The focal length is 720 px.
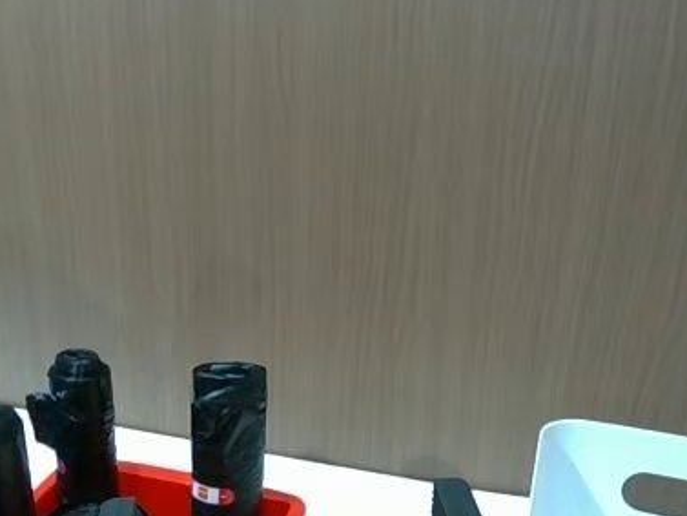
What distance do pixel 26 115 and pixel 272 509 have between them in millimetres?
406

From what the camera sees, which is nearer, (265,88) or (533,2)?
(533,2)

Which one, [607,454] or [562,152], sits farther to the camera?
[562,152]

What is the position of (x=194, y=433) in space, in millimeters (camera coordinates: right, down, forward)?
(-90, 105, 422)

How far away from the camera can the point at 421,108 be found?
21.44 inches

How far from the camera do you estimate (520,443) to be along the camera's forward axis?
0.599 m

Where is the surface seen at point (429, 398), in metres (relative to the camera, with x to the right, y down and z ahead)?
(0.070, 0.117, 0.605)

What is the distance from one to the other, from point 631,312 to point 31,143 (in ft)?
1.694

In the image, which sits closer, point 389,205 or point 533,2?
point 533,2

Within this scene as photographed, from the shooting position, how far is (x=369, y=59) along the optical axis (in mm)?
543

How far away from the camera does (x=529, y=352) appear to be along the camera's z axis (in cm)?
57.7

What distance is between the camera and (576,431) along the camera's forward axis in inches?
19.32

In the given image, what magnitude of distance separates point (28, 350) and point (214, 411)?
0.362m

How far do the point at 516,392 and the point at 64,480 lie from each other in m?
0.351

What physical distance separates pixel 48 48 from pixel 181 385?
0.321 m

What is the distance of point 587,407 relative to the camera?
0.578 meters

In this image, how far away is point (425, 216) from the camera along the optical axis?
56.6 centimetres

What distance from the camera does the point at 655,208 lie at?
52.9cm

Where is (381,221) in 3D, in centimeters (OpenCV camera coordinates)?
(2.9, -2.8, 57.4)

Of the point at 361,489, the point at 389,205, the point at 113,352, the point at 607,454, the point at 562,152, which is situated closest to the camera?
the point at 607,454

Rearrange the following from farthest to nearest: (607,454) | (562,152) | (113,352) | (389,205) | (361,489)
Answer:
1. (113,352)
2. (361,489)
3. (389,205)
4. (562,152)
5. (607,454)

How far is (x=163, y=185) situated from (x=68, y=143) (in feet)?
0.316

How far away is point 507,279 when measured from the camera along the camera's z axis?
1.854 ft
